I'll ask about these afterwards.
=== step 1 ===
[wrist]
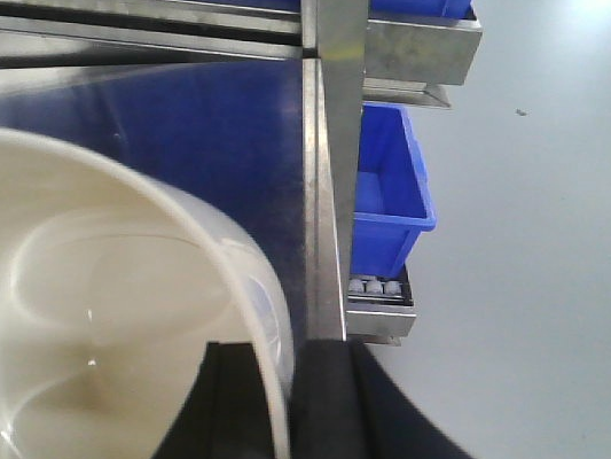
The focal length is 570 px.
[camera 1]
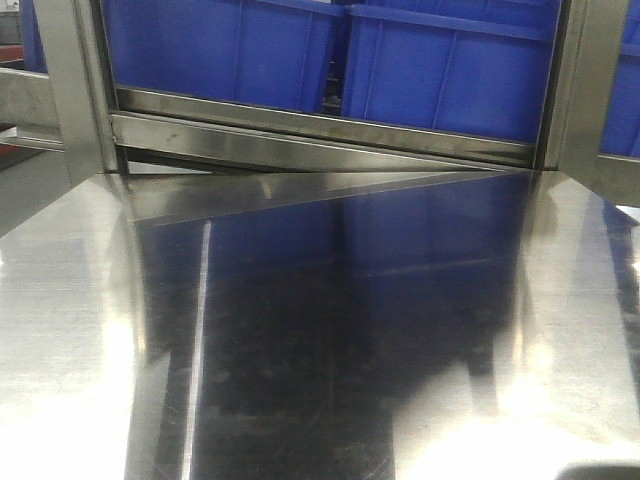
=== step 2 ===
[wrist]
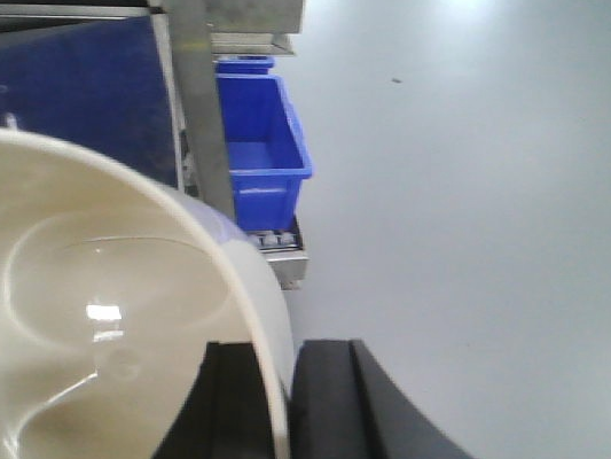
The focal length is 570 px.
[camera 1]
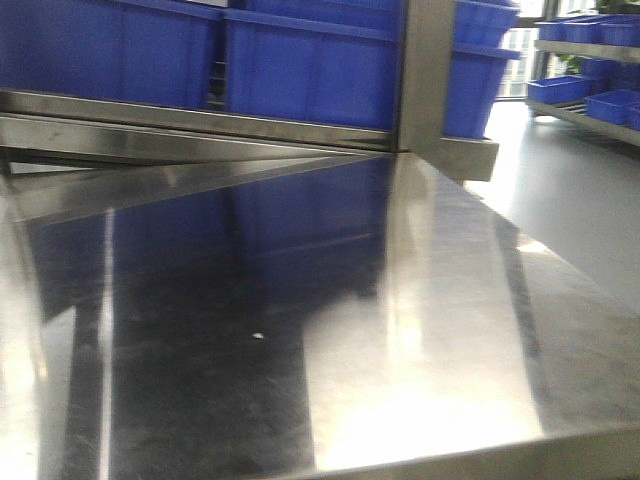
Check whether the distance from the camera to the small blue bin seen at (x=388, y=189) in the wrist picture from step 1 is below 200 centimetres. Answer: yes
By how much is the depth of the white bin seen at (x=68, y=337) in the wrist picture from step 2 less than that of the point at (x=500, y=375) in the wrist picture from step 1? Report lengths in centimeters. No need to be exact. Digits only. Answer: 103
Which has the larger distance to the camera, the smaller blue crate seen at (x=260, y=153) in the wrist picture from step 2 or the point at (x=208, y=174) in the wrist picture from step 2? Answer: smaller blue crate seen at (x=260, y=153) in the wrist picture from step 2
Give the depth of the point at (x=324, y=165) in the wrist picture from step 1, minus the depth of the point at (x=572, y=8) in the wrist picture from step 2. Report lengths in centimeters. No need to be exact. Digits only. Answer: -212
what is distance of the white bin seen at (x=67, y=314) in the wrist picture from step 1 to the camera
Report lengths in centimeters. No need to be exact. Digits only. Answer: 19
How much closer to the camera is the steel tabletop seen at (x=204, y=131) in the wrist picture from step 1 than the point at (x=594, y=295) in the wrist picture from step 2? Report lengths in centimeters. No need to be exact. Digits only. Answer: 89
